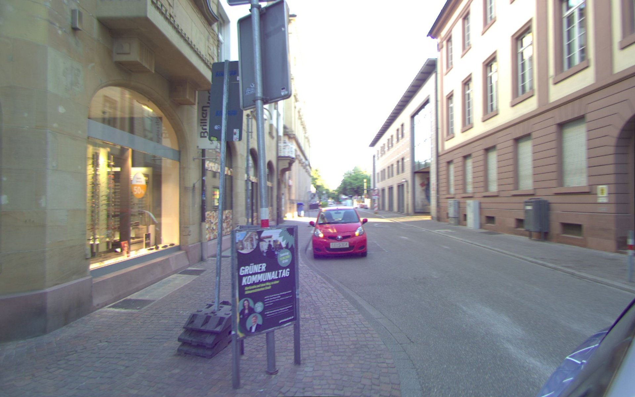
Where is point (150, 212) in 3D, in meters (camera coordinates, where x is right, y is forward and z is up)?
(-4.00, 8.06, -0.43)

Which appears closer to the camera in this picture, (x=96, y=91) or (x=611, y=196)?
(x=96, y=91)

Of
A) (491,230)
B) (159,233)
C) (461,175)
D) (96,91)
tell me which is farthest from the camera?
(461,175)

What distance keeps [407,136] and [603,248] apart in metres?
25.2

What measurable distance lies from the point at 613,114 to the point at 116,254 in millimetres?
12848

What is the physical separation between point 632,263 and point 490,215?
30.3ft

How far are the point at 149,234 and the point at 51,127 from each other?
3.46 m

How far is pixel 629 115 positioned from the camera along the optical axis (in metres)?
8.81

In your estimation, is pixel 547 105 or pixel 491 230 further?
pixel 491 230

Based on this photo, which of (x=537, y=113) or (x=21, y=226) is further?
(x=537, y=113)

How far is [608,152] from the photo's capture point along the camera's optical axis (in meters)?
9.50

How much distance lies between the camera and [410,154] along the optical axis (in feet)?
108

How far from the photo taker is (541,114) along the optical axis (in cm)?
1244

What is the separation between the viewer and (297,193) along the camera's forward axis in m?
33.1

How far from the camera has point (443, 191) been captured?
2329cm

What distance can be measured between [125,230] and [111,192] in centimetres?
91

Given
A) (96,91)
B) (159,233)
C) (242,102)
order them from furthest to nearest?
(159,233) > (96,91) > (242,102)

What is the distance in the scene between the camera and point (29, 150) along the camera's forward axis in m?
3.68

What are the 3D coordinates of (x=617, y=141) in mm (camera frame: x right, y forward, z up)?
(8500, 9161, 1436)

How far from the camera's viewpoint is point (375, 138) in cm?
5495

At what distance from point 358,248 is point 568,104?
871 centimetres

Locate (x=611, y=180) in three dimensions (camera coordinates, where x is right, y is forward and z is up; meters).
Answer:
(8.54, 9.41, 0.38)

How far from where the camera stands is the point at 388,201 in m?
44.9
